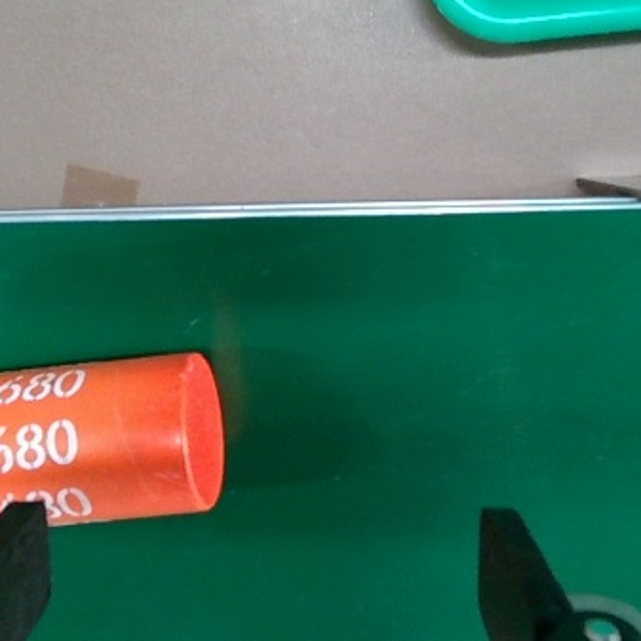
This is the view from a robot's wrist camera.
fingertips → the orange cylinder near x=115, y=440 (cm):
6
